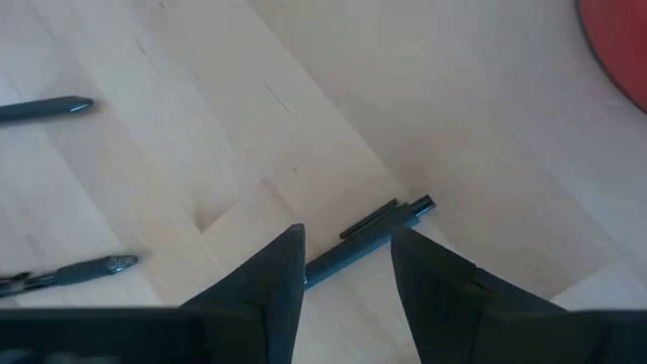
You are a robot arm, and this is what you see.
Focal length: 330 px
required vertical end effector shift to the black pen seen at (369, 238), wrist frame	1.9 centimetres down.
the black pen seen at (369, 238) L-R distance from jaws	1.0 centimetres right.
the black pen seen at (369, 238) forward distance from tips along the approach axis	3.3 centimetres.
